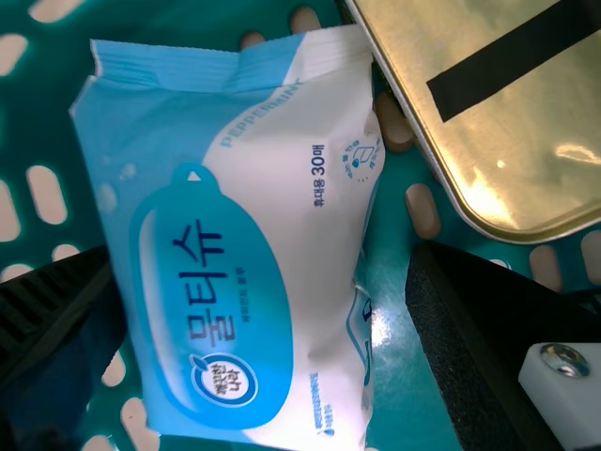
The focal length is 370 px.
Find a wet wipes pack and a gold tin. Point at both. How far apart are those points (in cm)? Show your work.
Wet wipes pack: pixel (236, 244), depth ≈ 9.3 cm
Gold tin: pixel (526, 164), depth ≈ 8.4 cm
Gap in the image plane ≈ 7.1 cm
Depth gap = 9.3 - 8.4 = 0.9 cm
Distance = √(gap in the image plane² + depth gap²) = √(7.1² + 0.9²) = 7.2 cm
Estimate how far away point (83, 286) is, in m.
0.09
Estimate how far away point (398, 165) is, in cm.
13.5
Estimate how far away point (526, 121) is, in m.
0.08
